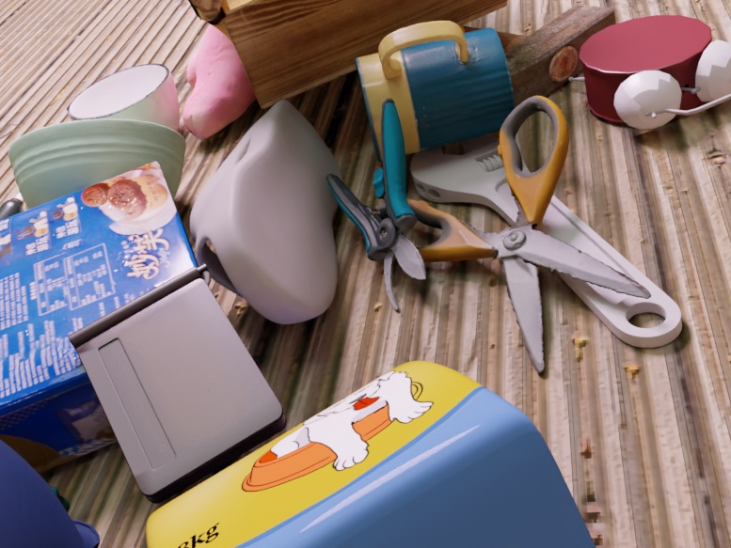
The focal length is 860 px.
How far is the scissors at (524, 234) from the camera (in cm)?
56.5
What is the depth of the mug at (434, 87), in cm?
64.8
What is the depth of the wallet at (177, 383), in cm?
48.8
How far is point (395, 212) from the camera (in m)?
0.597
